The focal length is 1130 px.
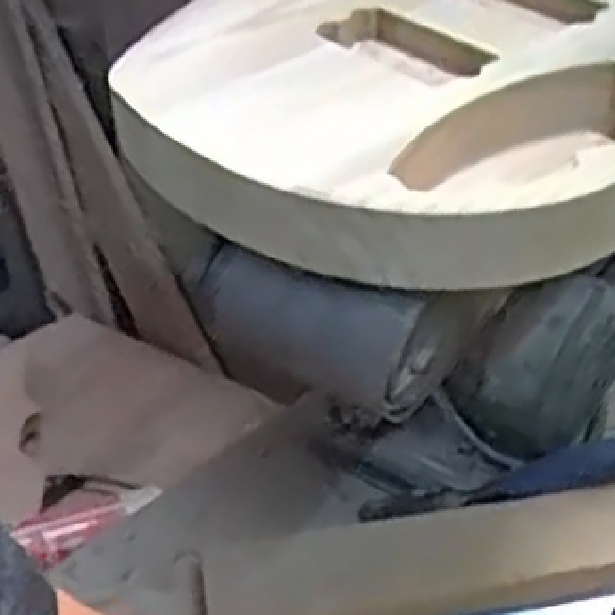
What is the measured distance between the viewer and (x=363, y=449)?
800 millimetres

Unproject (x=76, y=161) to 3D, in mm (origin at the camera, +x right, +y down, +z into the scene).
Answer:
(-306, -194, 1513)

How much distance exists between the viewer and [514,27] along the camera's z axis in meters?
0.63

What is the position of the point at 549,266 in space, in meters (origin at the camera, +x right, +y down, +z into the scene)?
(0.109, -0.018, 0.509)

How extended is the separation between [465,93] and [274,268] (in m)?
0.14

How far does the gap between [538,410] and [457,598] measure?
13.6cm

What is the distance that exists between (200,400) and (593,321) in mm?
945

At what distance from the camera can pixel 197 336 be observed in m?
1.54

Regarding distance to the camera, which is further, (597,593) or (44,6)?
(44,6)

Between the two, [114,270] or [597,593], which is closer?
[597,593]

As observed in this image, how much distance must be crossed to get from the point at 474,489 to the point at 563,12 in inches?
12.31

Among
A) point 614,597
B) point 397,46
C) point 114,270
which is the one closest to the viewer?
point 397,46

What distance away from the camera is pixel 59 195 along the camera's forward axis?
1555 millimetres

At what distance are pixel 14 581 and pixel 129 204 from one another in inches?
48.89

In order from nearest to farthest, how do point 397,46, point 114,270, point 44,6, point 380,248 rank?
point 380,248 → point 397,46 → point 44,6 → point 114,270

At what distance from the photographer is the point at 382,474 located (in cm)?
79.4

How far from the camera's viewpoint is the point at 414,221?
488 millimetres

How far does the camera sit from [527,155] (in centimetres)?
55.9

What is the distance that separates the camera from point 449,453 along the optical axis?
0.77m

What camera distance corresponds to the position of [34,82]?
57.59 inches

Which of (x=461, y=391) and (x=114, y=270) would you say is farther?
(x=114, y=270)

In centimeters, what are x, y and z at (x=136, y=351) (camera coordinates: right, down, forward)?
(-24.6, 6.4, 163.1)

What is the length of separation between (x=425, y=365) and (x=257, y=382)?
3.187 feet
